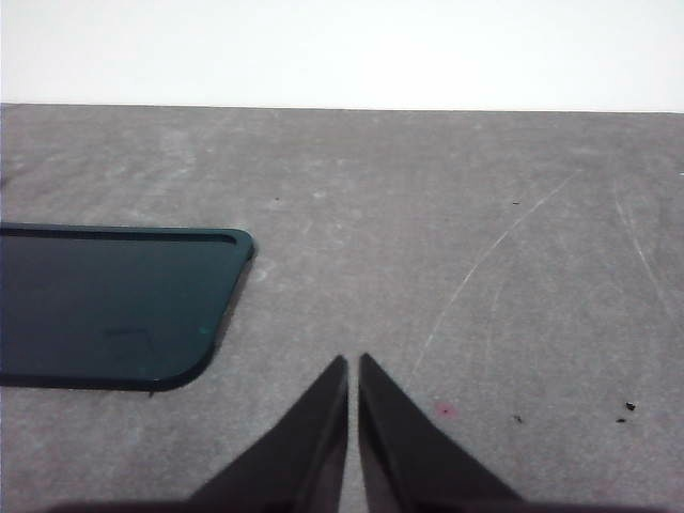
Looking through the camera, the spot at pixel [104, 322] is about 12.0 inches away.
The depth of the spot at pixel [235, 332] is 11.9 inches.
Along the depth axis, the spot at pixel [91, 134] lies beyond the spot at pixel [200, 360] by 12.9 inches.
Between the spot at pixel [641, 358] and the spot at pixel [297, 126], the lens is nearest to the spot at pixel [641, 358].
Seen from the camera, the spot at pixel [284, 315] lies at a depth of 12.5 inches.
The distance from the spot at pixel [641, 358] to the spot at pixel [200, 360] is 10.1 inches.
